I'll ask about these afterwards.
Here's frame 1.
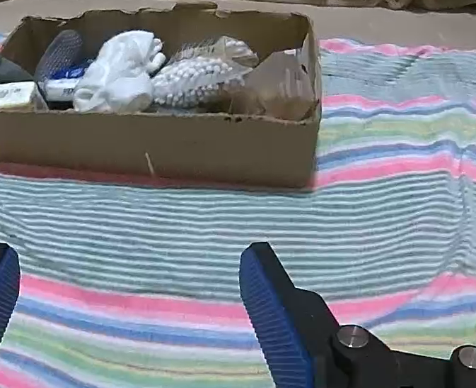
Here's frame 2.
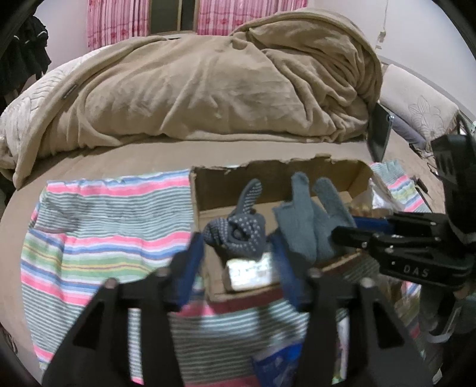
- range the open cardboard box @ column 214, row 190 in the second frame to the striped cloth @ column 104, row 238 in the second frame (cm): 15.8
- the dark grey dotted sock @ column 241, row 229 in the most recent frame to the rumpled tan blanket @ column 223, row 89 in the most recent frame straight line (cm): 32.0
